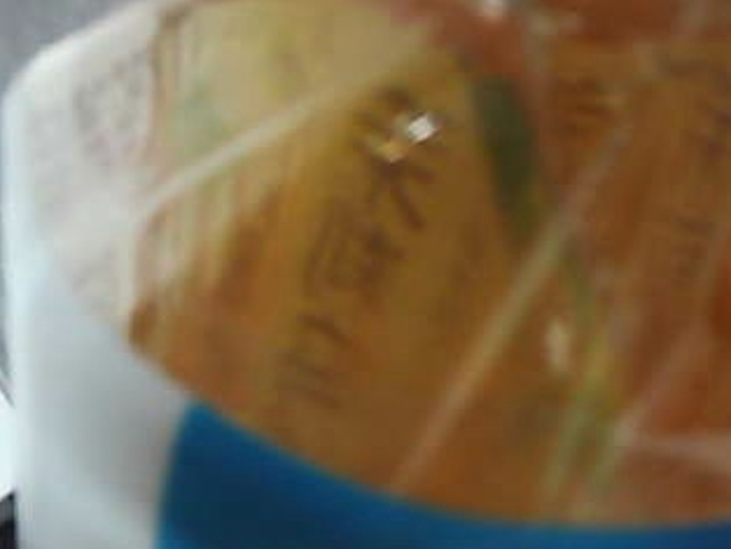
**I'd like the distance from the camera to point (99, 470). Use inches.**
I'd estimate 3.3 inches.

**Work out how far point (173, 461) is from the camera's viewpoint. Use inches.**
Depth: 3.6 inches.

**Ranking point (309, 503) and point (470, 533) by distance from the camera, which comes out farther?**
Point (470, 533), I'd say.

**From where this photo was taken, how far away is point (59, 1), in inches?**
Roughly 19.3 inches.

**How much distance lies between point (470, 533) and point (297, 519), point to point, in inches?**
It comes to 1.1 inches.

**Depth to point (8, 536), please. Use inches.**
I'd say 4.1 inches.

